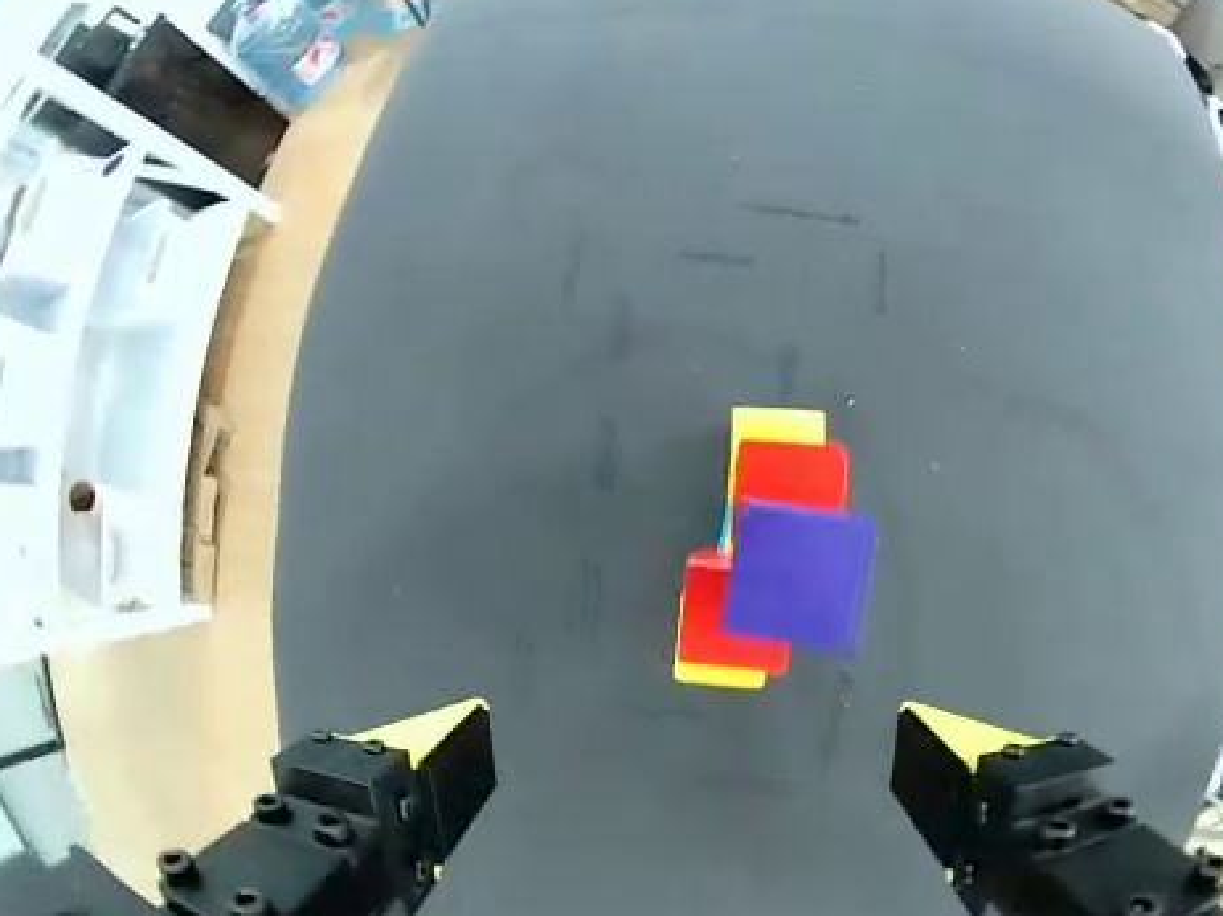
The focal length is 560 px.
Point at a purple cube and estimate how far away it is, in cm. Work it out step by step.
Position in the image: (803, 559)
Edge pixels: (732, 569), (866, 585)
Apparent size = sqrt((866 - 732)^2 + (585 - 569)^2) = 135 px
Real size ≈ 3.0 cm
Distance from the camera = focal length * real size / apparent size = 560 * 3.0 / 135 = 12.4 cm
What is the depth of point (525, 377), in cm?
27.4
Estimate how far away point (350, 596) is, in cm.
28.1
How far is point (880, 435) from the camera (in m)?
0.262
